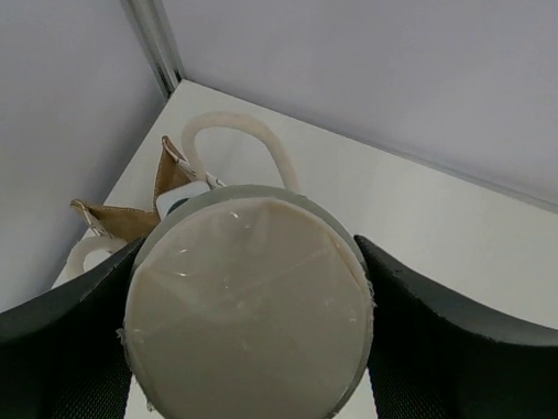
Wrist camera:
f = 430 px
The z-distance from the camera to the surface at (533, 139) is 0.441 meters.
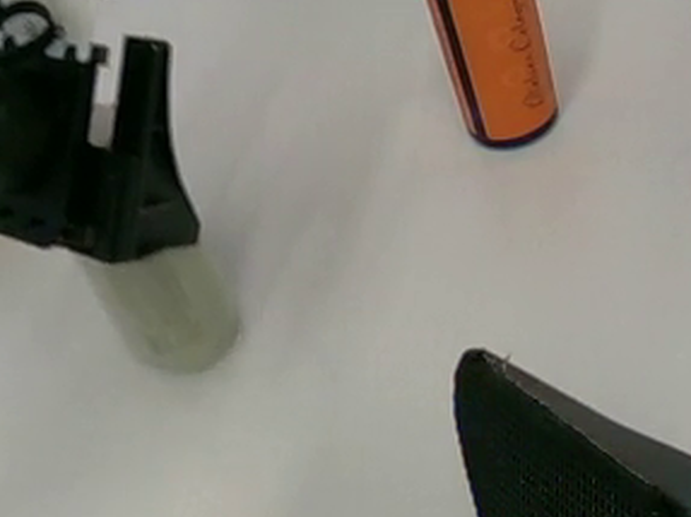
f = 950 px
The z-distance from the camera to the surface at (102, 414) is 0.551 meters.
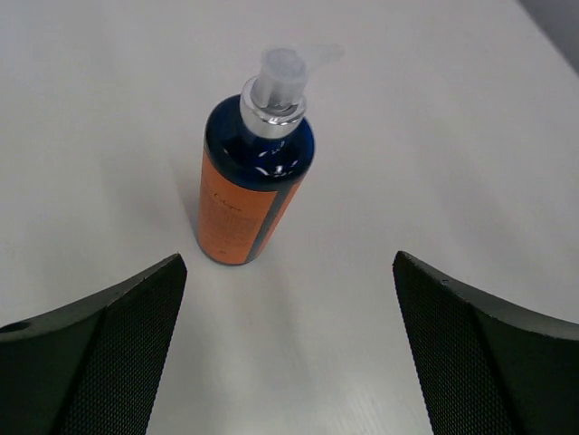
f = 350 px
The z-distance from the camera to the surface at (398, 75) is 0.437 meters.
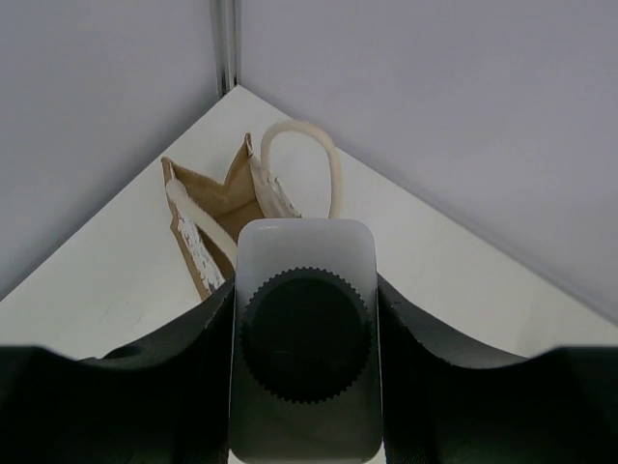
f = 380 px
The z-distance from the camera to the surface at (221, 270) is 0.367 meters.
